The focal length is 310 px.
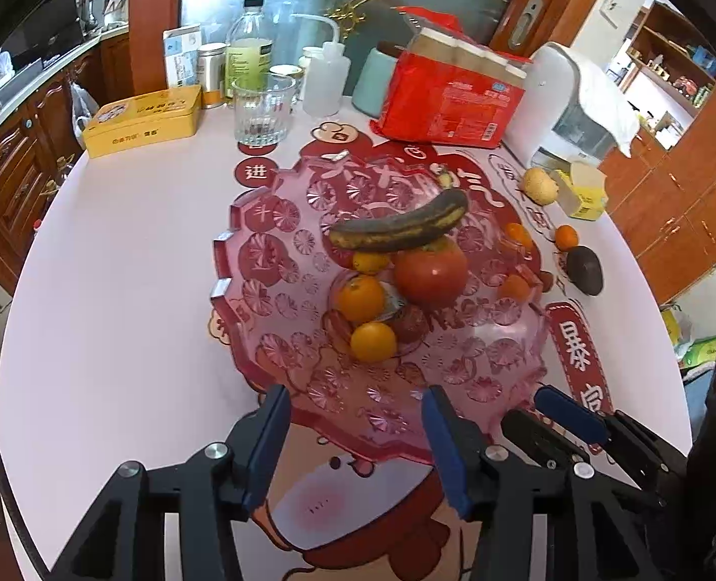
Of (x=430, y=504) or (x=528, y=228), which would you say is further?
(x=528, y=228)

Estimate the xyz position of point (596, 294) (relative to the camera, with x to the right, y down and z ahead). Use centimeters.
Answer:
(36.8, -0.2, 37.4)

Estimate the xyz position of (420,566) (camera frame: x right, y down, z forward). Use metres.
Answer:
(0.052, 0.215, 0.167)

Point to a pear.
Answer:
(539,184)

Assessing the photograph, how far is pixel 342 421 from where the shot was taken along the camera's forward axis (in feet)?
0.54

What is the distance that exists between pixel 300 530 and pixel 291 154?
1.343 ft

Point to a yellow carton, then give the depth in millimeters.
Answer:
[583,190], 485 millimeters

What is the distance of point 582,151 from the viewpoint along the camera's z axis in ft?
1.57

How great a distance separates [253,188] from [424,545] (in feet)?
1.28

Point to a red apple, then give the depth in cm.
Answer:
[431,272], 24.4 cm

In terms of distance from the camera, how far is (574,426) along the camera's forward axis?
0.14 metres

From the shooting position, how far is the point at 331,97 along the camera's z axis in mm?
429

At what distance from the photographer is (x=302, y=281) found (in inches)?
10.33

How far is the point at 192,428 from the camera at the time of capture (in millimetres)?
188

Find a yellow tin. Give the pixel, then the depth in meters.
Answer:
(146,120), 0.305 meters

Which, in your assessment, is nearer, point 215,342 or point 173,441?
point 173,441

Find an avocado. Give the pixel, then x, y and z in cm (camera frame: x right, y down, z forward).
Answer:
(585,270), at (33.2, -3.6, 36.4)

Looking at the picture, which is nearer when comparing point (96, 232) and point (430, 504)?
point (430, 504)

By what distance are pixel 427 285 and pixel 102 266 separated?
1.026 feet

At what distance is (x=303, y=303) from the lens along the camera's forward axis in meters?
0.25

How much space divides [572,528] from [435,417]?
6.0 cm

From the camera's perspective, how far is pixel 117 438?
16.4 centimetres

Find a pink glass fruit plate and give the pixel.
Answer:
(264, 285)
